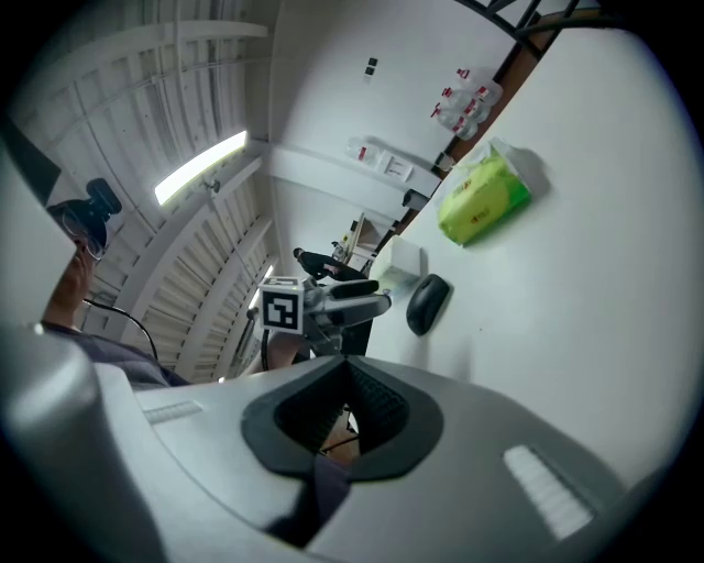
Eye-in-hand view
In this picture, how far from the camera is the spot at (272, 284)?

0.23 m.

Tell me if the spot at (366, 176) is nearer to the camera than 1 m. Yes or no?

No.

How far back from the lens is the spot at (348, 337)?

0.93 m.

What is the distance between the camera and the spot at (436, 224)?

0.36 m.

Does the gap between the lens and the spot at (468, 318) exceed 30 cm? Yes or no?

No.

